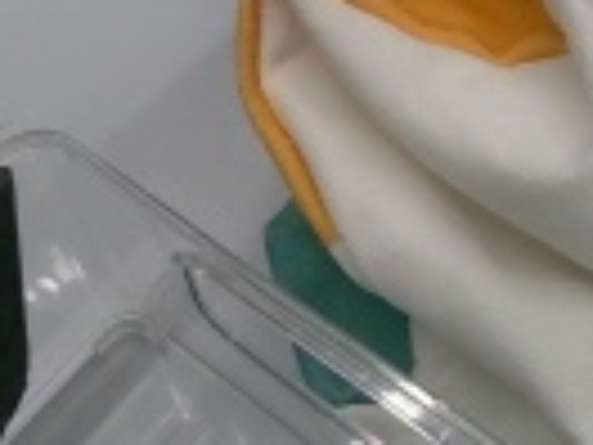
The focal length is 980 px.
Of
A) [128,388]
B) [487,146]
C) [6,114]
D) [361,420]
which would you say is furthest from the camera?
[6,114]

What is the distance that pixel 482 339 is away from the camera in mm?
179

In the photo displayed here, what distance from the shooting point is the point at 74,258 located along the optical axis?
0.843 feet

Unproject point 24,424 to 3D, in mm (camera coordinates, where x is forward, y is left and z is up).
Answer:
(233, 64, -48)

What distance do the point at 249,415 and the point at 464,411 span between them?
54mm

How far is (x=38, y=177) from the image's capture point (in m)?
0.27

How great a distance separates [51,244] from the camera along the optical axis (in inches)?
10.23

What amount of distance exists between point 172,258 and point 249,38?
77mm

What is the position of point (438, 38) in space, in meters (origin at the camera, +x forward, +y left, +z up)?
(0.191, -0.028, 0.036)

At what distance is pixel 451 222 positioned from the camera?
0.601 ft

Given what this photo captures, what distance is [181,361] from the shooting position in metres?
0.24

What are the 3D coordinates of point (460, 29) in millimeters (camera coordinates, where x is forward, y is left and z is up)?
(198, -33, 40)

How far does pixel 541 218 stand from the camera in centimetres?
17.3

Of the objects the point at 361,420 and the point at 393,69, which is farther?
the point at 361,420

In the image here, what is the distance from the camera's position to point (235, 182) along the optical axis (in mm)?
265

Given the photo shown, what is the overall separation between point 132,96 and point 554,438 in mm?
158

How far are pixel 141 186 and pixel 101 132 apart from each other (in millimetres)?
24

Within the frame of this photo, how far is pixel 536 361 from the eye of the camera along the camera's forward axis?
0.18m

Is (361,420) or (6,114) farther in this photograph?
(6,114)

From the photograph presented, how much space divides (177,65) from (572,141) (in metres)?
0.15

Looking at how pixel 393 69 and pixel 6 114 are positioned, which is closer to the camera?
pixel 393 69

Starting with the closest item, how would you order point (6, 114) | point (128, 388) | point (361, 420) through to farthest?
point (361, 420) < point (128, 388) < point (6, 114)

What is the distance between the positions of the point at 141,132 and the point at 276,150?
0.09 meters
